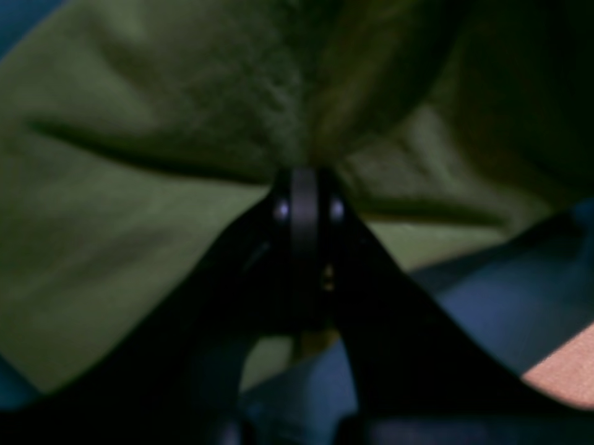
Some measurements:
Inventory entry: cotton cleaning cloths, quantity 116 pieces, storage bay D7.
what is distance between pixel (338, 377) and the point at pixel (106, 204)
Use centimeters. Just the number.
10.4
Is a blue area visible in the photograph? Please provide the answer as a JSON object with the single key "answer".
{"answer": "yes"}
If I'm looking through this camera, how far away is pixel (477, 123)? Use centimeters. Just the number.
10.7
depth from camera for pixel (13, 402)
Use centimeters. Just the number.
13.7
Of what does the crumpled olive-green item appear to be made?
It appears to be made of fabric.
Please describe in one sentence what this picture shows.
The picture shows a dim close-up of crumpled olive-green material lying on a blue surface, with a dark gripper in the foreground.
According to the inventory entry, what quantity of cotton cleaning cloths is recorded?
116 pieces
